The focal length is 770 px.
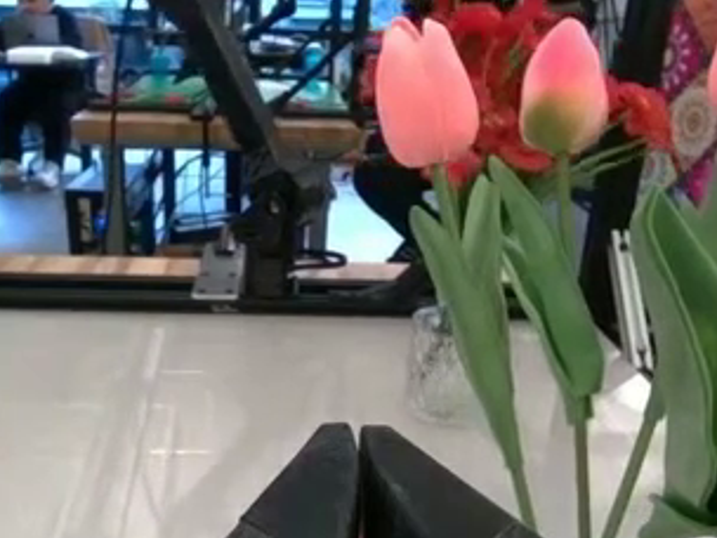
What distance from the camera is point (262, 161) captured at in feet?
2.603

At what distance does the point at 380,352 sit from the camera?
2.471 feet

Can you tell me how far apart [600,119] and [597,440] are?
0.405m

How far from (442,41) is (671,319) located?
145mm

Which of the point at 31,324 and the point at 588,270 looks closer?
the point at 31,324

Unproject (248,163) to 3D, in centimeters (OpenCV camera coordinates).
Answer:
(-11.6, -10.8, 80.0)

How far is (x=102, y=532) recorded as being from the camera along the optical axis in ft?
1.540

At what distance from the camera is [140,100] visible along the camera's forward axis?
2.218 metres

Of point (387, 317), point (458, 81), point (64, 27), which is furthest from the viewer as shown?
point (64, 27)

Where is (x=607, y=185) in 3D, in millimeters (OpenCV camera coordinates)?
(256, -85, 831)

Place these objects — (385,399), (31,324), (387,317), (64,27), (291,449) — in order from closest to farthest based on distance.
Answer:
(291,449)
(385,399)
(31,324)
(387,317)
(64,27)

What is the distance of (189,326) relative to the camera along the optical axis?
2.556ft

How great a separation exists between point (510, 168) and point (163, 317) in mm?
558

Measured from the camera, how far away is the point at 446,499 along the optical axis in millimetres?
79

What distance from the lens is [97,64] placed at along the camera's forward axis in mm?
3680

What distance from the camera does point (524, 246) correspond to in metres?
0.302

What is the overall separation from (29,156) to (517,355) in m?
3.713

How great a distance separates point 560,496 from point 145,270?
0.563m

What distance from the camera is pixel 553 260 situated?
0.977 feet

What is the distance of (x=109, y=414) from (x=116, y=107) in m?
1.608

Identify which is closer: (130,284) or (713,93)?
(713,93)

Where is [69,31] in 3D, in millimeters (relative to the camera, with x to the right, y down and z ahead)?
(-1424, -1163, 3726)

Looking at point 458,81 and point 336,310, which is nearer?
point 458,81
